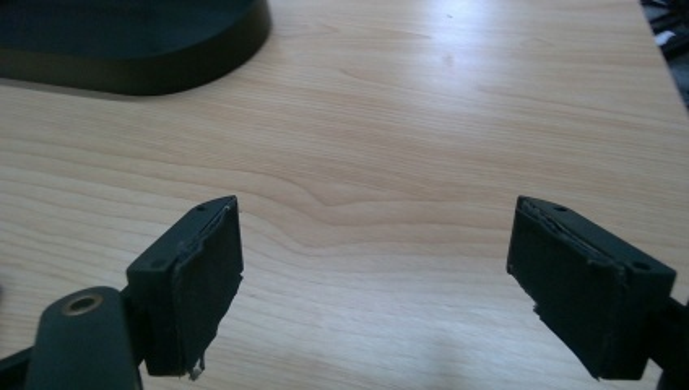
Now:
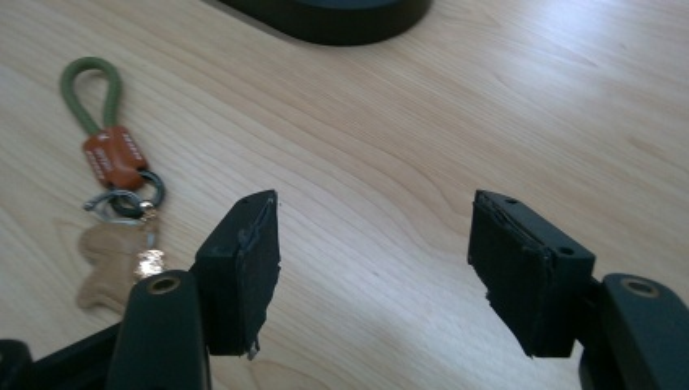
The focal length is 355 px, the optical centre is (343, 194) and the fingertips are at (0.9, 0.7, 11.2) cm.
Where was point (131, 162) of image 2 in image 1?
out of view
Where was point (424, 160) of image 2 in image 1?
[286, 166]
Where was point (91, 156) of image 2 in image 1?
out of view
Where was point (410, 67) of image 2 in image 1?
[258, 88]
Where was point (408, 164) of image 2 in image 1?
[270, 176]
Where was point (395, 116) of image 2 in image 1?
[250, 135]
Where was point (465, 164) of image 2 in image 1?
[327, 157]
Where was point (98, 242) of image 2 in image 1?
out of view
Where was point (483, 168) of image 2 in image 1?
[346, 154]
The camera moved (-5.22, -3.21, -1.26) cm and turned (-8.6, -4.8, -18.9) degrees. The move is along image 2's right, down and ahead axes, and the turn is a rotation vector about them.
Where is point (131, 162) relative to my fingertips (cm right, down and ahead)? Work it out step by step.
In image 1: out of view, so can't triangulate
Depth by eye ≈ 19.1 cm
Right of the camera ≈ -11.6 cm
Down from the camera ≈ -1.8 cm
From the fingertips = (right, down, depth) - fingertips = (-11.6, -1.8, 19.1) - (0.9, 0.7, 11.2) = (-12.5, -2.5, 7.9) cm
Would the fingertips close on that exact spot? no
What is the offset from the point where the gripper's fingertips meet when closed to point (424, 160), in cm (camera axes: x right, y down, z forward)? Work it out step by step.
In image 1: (286, 166)
Lens distortion: small
With the camera's turn undone = (286, 166) rotated by (8.6, 4.8, 18.9) degrees = (336, 100)
Disparity in x = 336 - 424 = -88 px
Pixels from centre = 336 - 343 = -7 px
Depth = (focal length · move right - pixels from centre · move ahead) / disparity = (355 · (-5.22) - (-7) · (-1.26)) / (-88) = (-1853.1 - 8.82) / (-88) = -1861.92 / (-88) = 21.2 cm
Right of the camera = (x - centre x) · depth / focal length = (424 - 343) · 21.2 / 355 = 4.8 cm
Down from the camera = (y - centre y) · depth / focal length = (160 - 194) · 21.2 / 355 = -2.0 cm
From the fingertips = (right, down, depth) - fingertips = (4.8, -2.0, 21.2) - (0.9, 0.7, 11.2) = (3.9, -2.7, 10.0) cm
Would the fingertips close on that exact spot? no
